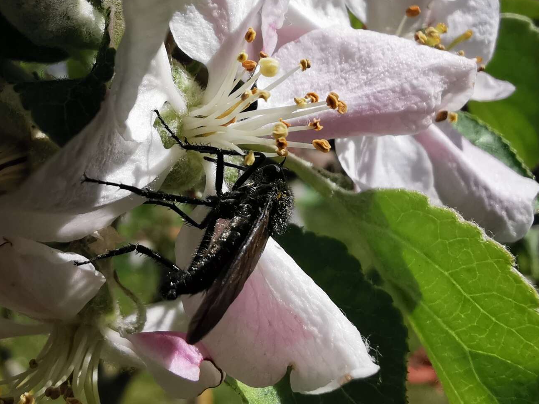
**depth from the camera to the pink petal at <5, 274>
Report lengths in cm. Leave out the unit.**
5.8

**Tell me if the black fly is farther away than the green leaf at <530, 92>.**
No

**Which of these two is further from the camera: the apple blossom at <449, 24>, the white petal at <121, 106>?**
apple blossom

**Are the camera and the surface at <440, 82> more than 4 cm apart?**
Yes

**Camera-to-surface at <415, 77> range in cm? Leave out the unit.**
6.3

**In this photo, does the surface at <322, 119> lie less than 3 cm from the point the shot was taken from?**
No

